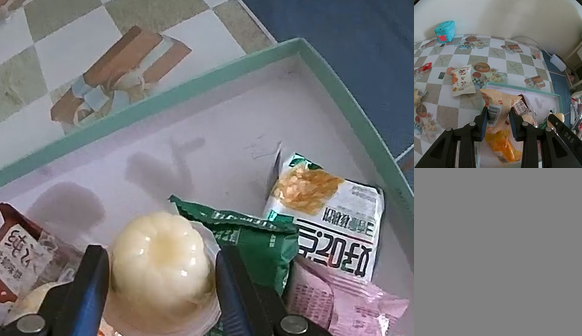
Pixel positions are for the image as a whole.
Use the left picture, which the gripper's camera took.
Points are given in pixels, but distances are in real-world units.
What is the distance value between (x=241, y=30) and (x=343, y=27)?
7.7cm

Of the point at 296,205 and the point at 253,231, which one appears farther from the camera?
the point at 296,205

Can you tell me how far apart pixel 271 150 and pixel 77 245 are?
0.126 m

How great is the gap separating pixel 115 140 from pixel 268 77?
10.2 cm

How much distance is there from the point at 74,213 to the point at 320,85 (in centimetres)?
16.7

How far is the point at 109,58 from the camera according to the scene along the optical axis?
0.249 m

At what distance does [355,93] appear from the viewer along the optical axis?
221 mm

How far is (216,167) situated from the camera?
21.0cm

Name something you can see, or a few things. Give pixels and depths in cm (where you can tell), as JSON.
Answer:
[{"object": "pale yellow jelly cup", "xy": [160, 273], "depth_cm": 9.8}, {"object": "white-green packet", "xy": [330, 222], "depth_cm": 16.3}, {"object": "brown-red packet", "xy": [12, 264], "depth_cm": 17.4}, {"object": "tray", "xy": [354, 113], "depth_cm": 18.7}, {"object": "green packet", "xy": [247, 246]}]

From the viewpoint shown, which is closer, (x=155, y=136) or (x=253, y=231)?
(x=253, y=231)

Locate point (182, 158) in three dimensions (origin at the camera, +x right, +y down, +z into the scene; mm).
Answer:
(-15, -5, 215)

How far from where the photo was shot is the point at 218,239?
141 mm

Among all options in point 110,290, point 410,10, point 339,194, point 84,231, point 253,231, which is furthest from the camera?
point 410,10

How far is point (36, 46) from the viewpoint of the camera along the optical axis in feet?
0.871

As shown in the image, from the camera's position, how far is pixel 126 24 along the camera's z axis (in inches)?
10.21

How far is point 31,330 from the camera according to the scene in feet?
0.225

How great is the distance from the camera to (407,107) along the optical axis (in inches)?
8.43

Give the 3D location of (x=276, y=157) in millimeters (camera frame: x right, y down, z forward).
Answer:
(40, -5, 206)
